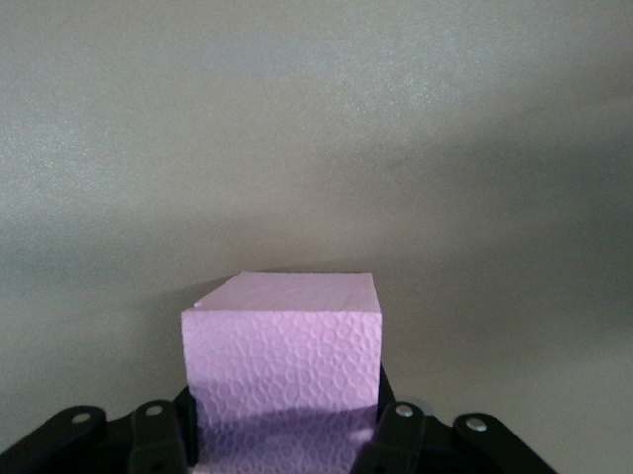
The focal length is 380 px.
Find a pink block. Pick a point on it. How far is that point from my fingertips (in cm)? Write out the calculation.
Where the fingertips would meet: pixel (295, 385), depth: about 16.4 cm
Pink block: pixel (282, 346), depth: about 11.3 cm
Forward = object depth - fingertip depth = 11.3 - 16.4 = -5.1 cm
Right of the fingertips: about -0.1 cm
Down from the fingertips: about -3.1 cm
Straight-line distance = sqrt(forward^2 + right^2 + down^2) = sqrt((-5.1)^2 + (-0.1)^2 + (-3.1)^2) = 6.0 cm
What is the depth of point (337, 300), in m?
0.125
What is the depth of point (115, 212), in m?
0.161
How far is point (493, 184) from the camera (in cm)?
17.6
